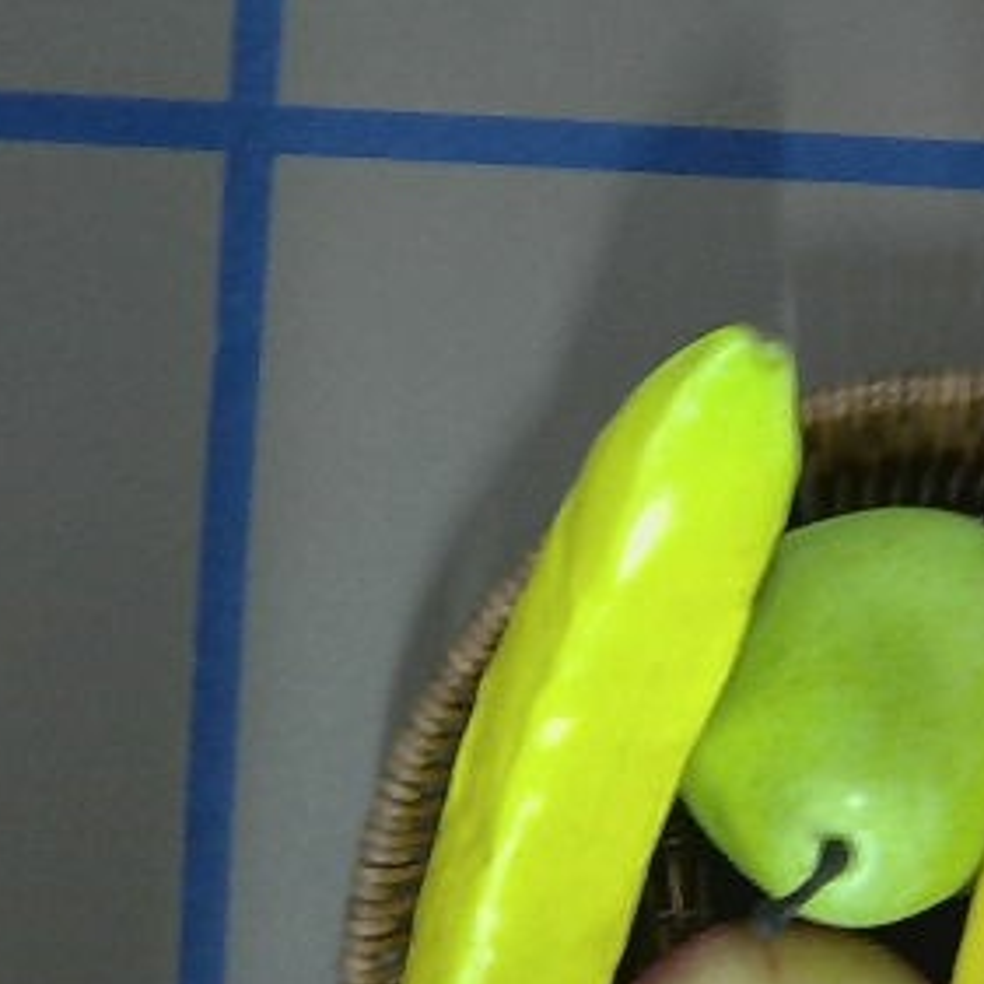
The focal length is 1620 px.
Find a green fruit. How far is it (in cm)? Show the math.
Pixel: (908, 628)
Opposite edges: (794, 912), (954, 513)
Apparent size = sqrt((954 - 794)^2 + (912 - 513)^2) = 430 px
Real size ≈ 7.1 cm
Depth = focal length * real size / apparent size = 1620 * 7.1 / 430 = 26.7 cm
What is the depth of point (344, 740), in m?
0.340
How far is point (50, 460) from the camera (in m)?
0.335
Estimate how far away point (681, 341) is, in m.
0.337
